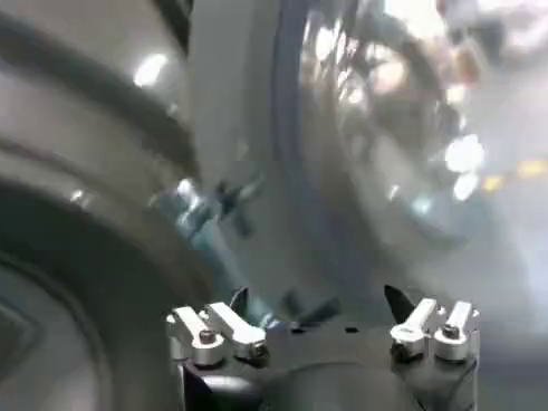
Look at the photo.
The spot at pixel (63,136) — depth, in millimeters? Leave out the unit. 249
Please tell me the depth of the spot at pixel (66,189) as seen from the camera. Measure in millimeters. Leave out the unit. 248
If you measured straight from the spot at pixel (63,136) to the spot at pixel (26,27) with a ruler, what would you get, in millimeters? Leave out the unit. 65
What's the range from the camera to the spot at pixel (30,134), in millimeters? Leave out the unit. 236
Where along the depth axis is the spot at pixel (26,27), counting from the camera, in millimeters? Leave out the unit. 232
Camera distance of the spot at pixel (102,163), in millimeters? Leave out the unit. 264
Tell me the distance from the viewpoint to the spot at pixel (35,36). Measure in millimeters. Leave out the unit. 236
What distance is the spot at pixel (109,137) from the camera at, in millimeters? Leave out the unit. 270
